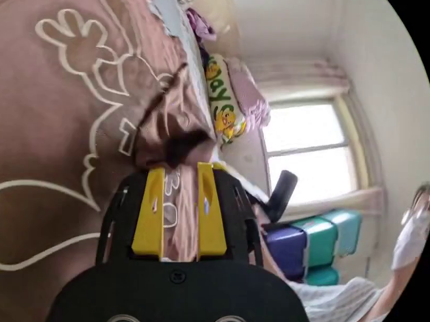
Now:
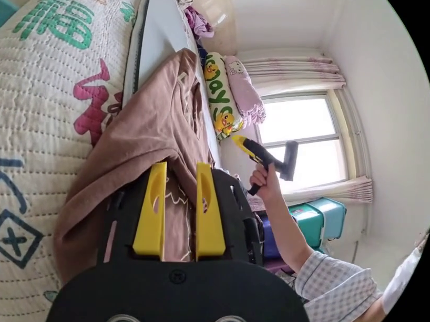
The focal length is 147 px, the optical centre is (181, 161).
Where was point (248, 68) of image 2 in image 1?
[252, 71]
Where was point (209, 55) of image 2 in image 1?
[211, 57]
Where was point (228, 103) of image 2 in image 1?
[229, 100]
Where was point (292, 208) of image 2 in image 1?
[302, 221]
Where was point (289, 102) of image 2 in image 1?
[295, 109]
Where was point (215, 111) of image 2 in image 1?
[216, 110]
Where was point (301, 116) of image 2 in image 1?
[309, 123]
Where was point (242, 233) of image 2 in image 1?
on the gripper
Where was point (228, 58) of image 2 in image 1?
[231, 60]
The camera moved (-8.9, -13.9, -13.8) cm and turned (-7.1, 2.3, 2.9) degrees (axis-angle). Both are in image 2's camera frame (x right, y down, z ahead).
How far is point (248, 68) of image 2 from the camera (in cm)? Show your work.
In image 1: (252, 71)
Lens distortion: too large to triangulate
Depth by eye: about 158.2 cm
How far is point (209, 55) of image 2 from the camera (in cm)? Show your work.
In image 1: (211, 57)
Lens distortion: too large to triangulate
Depth by eye: about 129.6 cm
